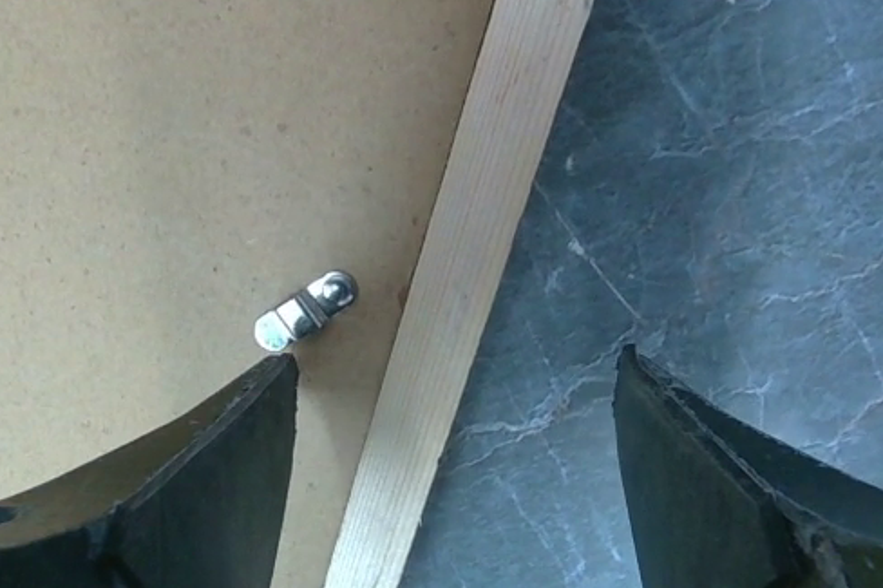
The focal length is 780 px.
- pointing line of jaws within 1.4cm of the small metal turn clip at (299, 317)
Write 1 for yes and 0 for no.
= 0
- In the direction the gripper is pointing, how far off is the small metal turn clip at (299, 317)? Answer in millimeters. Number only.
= 14
